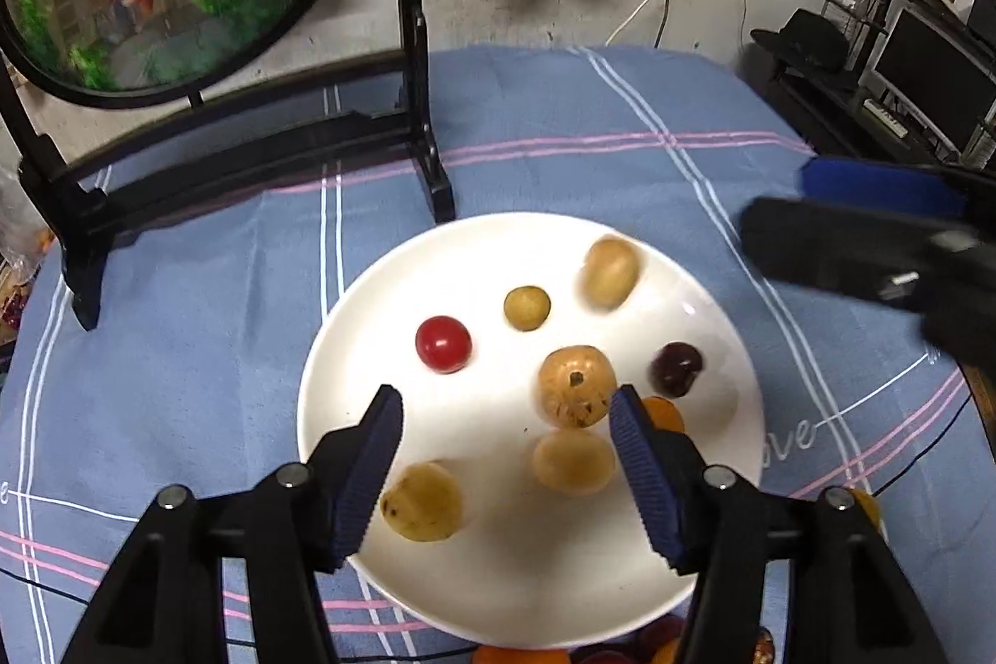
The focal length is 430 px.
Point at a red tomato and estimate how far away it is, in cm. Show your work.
Pixel: (441, 344)
Opposite edges: (427, 318), (460, 369)
Apparent span = √((460 - 427)² + (369 - 318)²) = 61 px
Actual span ≈ 3.4 cm
Depth = focal length × actual span / apparent span = 430 × 3.4 / 61 = 24.0 cm
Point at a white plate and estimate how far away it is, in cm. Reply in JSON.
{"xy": [489, 566], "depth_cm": 18.1}
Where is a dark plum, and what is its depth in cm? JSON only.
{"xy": [676, 368], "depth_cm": 23.3}
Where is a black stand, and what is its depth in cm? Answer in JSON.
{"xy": [433, 170], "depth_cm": 32.1}
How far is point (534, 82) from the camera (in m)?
0.43
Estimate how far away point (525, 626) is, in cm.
14.9
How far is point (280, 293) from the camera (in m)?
0.28
